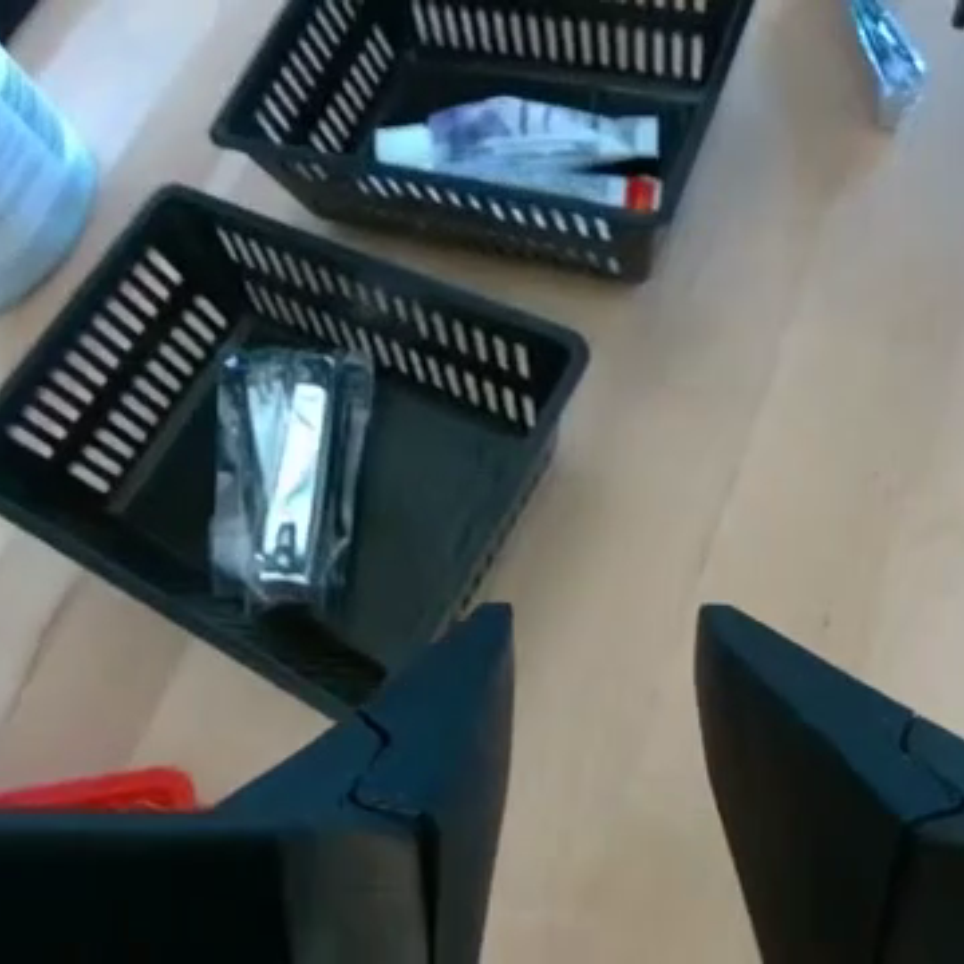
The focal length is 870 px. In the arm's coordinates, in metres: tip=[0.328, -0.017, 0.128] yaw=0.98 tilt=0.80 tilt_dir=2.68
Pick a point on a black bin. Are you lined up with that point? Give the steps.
Black bin: at (81, 456)
Spot straight below the gripper: (635, 780)
Gap right in the image ≈ -0.168 m
Gap up in the image ≈ 0.099 m
Image right, in the arm's axes = (cos(yaw), sin(yaw)) = (cos(0.98), sin(0.98)) = (0.557, 0.830)
Image up, in the arm's axes = (-sin(yaw), cos(yaw)) = (-0.830, 0.557)
Move = gap right * image right + gap up * image up = -0.168 * (0.557, 0.830) + 0.099 * (-0.830, 0.557) = (-0.176, -0.084) m
Goal = tip + move = (0.328, -0.017) + (-0.176, -0.084) = (0.152, -0.101) m
Length of the move = sqrt((-0.176)^2 + (-0.084)^2) = 0.195 m
Lined up (within 0.02 m)? 0.195 >= 0.02, so no
